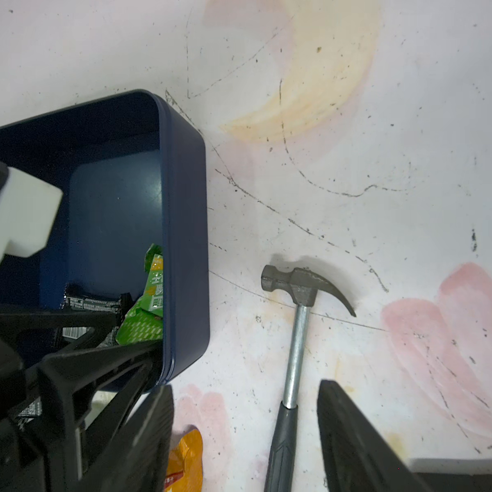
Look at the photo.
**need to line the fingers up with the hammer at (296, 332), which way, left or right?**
right

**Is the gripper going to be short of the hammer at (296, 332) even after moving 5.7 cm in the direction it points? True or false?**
true

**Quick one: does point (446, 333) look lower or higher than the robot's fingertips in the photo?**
higher

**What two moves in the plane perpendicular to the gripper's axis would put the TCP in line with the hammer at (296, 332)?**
right 3.6 cm, down 4.9 cm

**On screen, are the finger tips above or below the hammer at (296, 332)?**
below

